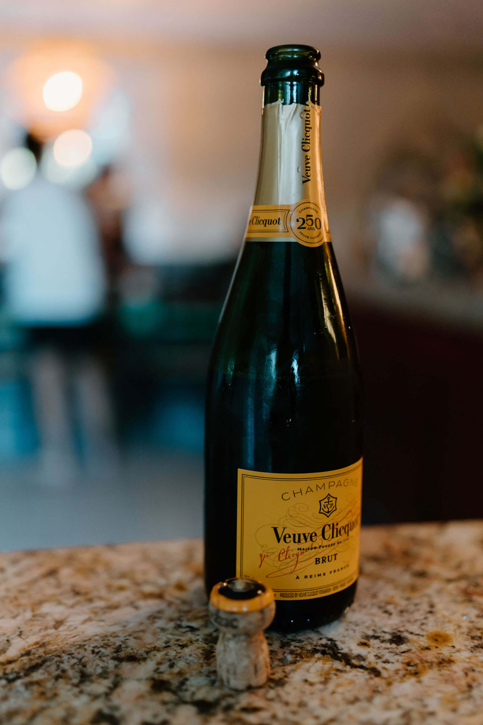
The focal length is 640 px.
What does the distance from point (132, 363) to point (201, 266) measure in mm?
1243

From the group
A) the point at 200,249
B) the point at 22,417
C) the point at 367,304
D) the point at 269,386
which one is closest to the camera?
the point at 269,386

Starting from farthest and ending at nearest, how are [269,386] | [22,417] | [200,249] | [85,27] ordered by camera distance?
[200,249] > [85,27] > [22,417] > [269,386]

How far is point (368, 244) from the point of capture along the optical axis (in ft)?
12.7

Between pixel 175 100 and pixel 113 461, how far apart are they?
106 inches

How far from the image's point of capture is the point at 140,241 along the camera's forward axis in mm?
4482

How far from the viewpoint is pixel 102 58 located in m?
4.15

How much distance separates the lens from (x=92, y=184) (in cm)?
440

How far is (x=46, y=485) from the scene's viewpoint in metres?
2.45

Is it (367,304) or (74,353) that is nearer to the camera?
(367,304)

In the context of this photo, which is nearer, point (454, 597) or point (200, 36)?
point (454, 597)

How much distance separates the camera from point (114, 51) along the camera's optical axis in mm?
4149

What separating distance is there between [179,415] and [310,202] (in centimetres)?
281

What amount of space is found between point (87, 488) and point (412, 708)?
220cm

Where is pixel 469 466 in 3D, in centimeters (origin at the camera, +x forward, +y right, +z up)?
(149, 53, -24)

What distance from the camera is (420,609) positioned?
501 mm

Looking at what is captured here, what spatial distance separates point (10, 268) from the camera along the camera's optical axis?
147 inches

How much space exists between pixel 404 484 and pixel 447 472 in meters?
0.18

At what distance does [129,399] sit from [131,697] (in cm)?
301

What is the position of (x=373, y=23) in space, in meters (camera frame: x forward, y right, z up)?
(3.62, 0.74, 1.91)

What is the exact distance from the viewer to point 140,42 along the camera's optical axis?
4150 millimetres

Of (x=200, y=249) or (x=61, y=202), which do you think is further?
(x=200, y=249)

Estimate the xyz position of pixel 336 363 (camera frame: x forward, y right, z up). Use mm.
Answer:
(501, 74, 0)
